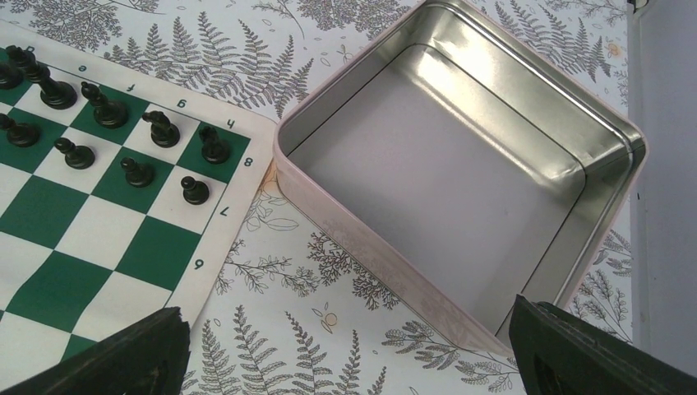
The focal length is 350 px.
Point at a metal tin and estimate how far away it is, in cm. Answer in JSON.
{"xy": [458, 162], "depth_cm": 26.9}
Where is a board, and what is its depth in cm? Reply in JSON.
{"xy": [114, 250], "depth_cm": 21.0}
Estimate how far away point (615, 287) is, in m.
0.25
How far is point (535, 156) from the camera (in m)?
0.28
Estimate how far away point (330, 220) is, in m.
0.21
